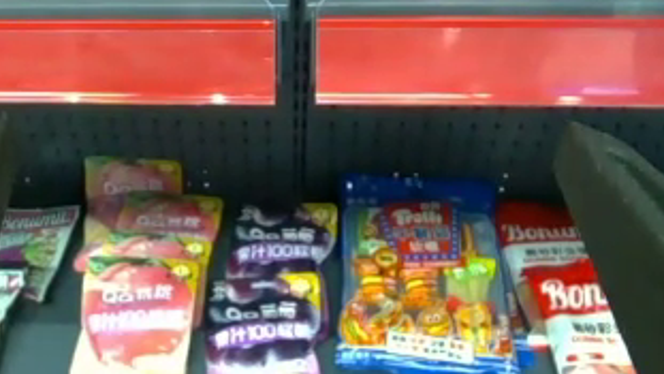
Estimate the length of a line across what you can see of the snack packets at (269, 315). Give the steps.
Actual size ~ 11.8 cm
Edge pixels: (206, 312), (328, 319)
Size in pixels = sqrt((328 - 206)**2 + (319 - 312)**2) = 122 px
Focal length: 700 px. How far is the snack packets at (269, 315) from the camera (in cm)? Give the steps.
Distance = focal length * actual size / size in pixels = 700 * 11.8 / 122 = 67.7 cm
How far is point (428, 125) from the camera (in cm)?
73.2
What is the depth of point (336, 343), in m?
0.652
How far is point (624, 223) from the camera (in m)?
0.106
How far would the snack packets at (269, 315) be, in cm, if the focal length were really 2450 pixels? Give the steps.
Distance = focal length * actual size / size in pixels = 2450 * 11.8 / 122 = 237.0 cm
